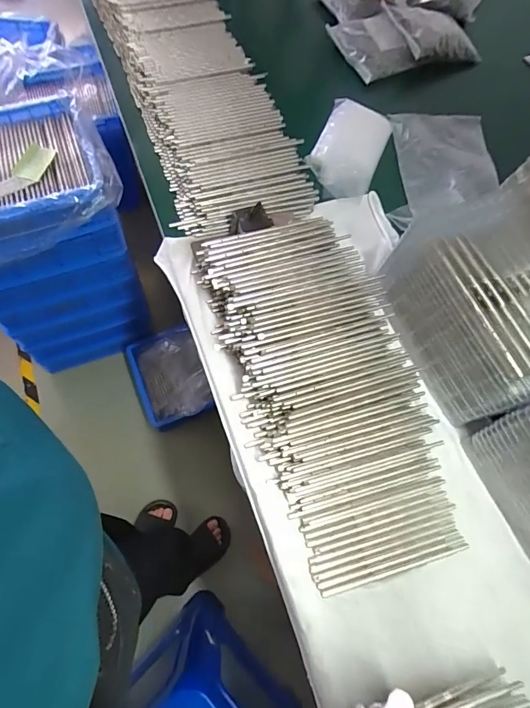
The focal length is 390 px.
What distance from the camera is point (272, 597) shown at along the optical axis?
1.066 metres

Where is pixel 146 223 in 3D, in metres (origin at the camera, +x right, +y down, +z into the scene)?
(-0.482, -0.518, 1.544)

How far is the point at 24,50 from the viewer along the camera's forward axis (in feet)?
4.151

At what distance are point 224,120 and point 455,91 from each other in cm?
63.3

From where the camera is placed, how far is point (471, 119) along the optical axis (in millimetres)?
907

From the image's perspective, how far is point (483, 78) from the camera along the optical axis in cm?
102.7

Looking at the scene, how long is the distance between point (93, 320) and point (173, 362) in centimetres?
27.2

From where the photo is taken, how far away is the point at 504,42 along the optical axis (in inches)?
40.21

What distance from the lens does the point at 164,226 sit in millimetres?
718

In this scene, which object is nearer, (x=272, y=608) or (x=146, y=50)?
(x=146, y=50)

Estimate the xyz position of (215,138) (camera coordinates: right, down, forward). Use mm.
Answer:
(-100, -409, 755)

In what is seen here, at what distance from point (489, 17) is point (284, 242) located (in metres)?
0.891

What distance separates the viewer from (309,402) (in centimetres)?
57.1

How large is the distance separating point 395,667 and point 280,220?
26.25 inches

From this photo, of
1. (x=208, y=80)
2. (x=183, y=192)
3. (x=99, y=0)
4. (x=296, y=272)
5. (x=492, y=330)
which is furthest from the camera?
(x=99, y=0)

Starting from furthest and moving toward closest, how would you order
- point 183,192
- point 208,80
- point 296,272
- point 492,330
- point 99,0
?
point 99,0 → point 208,80 → point 183,192 → point 296,272 → point 492,330

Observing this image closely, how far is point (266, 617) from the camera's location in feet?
3.451

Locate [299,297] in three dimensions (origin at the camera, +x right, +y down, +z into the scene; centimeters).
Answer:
(4.9, -8.4, 61.0)

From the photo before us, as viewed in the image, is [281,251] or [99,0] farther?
[99,0]

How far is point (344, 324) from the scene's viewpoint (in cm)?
61.1

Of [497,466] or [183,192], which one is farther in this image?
[183,192]

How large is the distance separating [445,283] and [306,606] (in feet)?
1.505

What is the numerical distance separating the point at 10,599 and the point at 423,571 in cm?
51.5
